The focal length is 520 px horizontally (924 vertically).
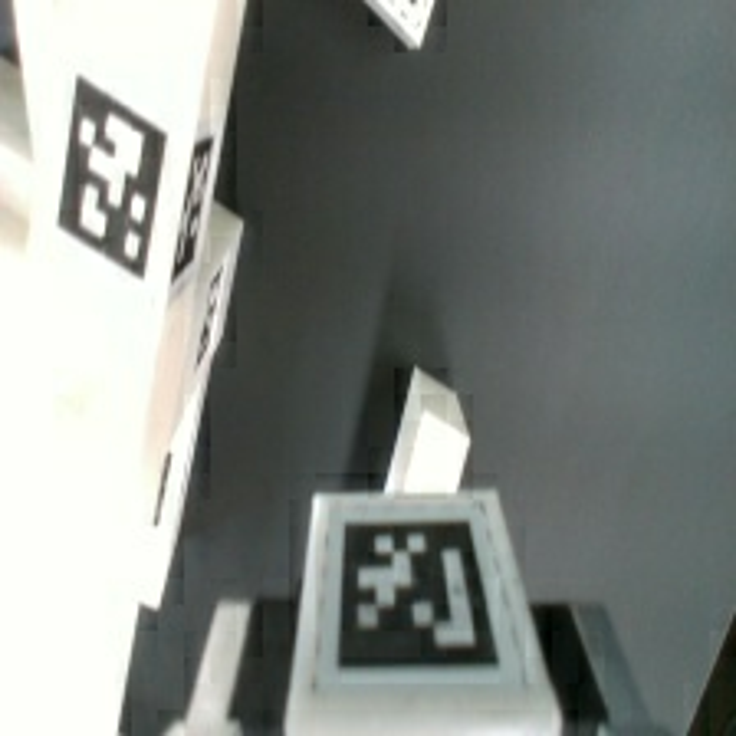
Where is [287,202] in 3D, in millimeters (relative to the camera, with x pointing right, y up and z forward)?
(-36, 38, 217)

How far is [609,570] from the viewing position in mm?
253

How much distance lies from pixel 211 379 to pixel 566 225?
0.158m

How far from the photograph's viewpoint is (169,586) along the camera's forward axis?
0.244 m

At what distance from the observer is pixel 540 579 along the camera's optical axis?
0.252 meters

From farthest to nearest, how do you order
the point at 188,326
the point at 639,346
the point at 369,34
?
the point at 639,346
the point at 369,34
the point at 188,326

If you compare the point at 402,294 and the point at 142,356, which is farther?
the point at 402,294

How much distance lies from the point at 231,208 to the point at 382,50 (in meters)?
0.072

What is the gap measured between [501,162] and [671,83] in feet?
0.237

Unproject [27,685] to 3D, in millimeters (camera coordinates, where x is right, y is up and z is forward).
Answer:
(-91, -48, 137)

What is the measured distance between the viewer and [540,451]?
24.1 centimetres

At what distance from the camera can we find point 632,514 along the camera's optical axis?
248mm

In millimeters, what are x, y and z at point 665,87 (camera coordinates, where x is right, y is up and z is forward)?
(121, 64, 215)

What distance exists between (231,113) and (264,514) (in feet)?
0.331

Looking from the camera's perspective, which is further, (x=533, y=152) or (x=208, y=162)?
(x=533, y=152)

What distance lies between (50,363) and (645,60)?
0.219 metres

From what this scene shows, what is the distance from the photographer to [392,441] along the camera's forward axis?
9.32 inches

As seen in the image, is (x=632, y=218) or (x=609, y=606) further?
(x=609, y=606)

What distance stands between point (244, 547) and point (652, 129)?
0.676ft

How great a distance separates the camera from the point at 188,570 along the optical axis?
0.243m

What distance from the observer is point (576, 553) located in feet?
0.823

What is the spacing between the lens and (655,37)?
0.695ft

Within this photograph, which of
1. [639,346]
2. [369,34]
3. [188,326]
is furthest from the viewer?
[639,346]
